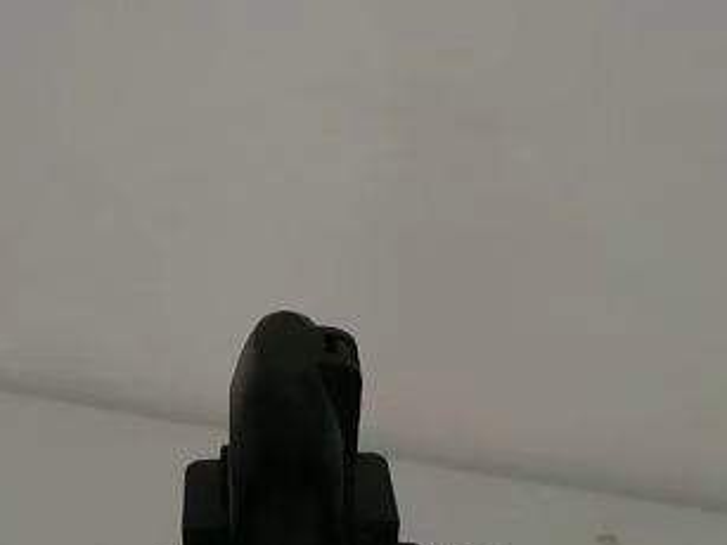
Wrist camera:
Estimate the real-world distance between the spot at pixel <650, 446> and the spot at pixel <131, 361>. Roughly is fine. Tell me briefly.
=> Roughly 28 cm.
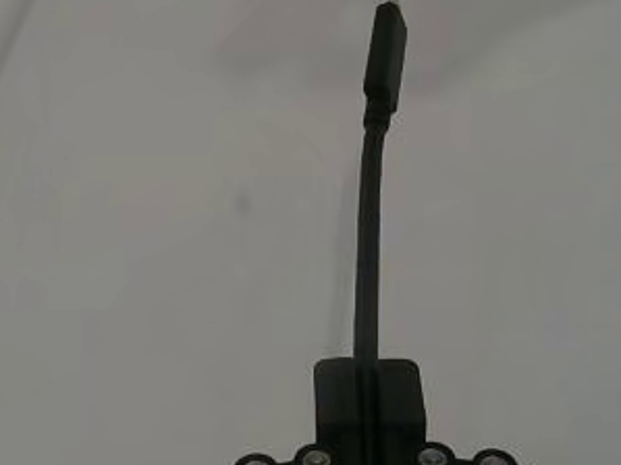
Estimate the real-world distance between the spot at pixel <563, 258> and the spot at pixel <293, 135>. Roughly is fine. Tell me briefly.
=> Roughly 11 cm.
